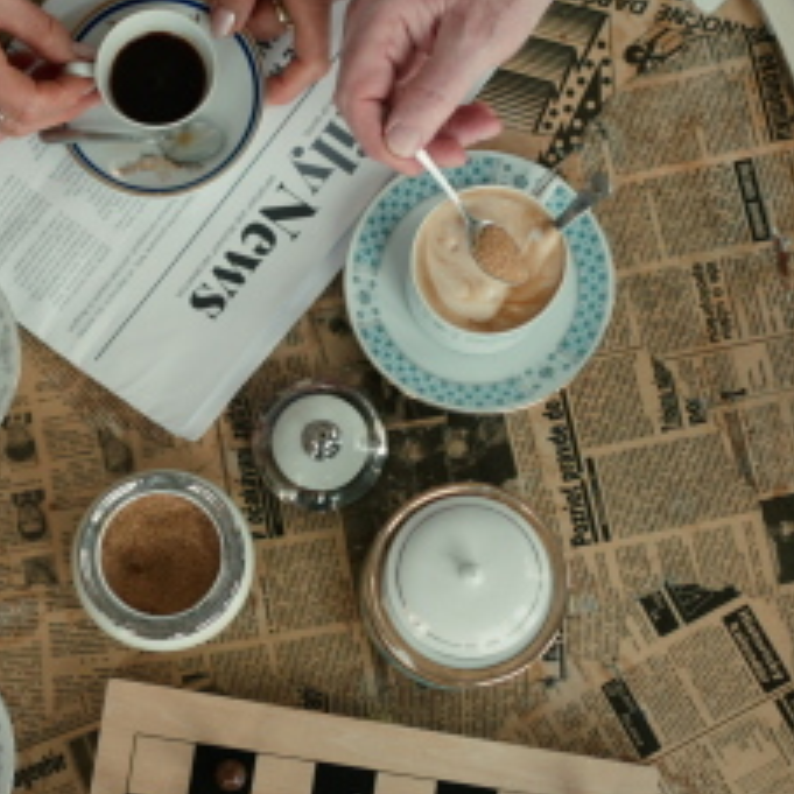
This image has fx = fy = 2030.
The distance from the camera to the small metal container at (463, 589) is 1079 millimetres.
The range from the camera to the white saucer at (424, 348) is 1119 millimetres.
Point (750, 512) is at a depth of 1113 millimetres.
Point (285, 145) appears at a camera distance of 1159 millimetres.
